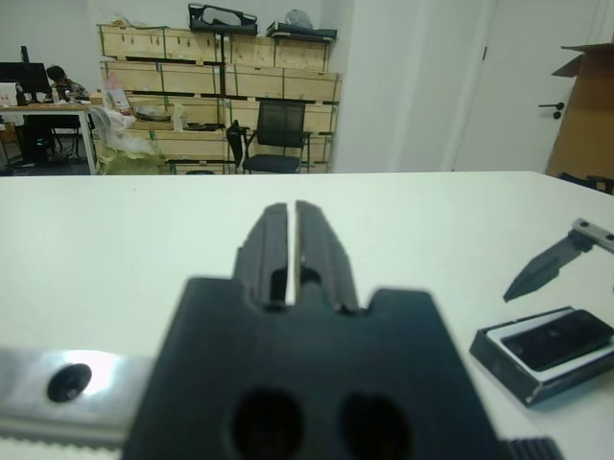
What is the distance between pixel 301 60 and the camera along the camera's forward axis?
2888 mm

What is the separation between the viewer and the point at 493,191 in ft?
2.05

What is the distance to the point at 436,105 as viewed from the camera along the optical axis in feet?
9.23

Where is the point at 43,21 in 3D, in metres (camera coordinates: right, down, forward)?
(-2.709, -2.305, 2.974)

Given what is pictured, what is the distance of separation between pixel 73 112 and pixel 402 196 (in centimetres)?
305.6

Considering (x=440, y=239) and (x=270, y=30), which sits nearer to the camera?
(x=440, y=239)

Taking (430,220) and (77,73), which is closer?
(430,220)

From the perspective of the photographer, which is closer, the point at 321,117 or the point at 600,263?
the point at 600,263

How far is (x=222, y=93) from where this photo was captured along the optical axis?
104.91 inches

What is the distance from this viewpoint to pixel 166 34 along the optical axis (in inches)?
101.93

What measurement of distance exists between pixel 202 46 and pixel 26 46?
218.5 cm

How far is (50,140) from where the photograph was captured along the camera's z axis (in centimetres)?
312.5

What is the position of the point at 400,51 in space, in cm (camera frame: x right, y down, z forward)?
(100.7, -164.5, 257.8)

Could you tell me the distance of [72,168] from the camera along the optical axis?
3083 mm

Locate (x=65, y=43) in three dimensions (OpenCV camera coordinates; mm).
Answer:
(-2516, -2104, 3092)

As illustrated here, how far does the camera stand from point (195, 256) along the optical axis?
31.4cm

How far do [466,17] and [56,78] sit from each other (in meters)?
4.24

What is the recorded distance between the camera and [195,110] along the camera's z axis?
106.34 inches

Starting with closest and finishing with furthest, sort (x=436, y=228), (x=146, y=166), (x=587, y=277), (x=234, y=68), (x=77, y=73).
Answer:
(x=587, y=277) → (x=436, y=228) → (x=146, y=166) → (x=234, y=68) → (x=77, y=73)

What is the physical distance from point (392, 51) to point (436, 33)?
1.434ft

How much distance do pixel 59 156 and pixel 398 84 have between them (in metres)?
3.81

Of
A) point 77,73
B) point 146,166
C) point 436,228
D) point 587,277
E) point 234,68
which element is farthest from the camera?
point 77,73

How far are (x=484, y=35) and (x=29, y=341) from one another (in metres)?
3.69
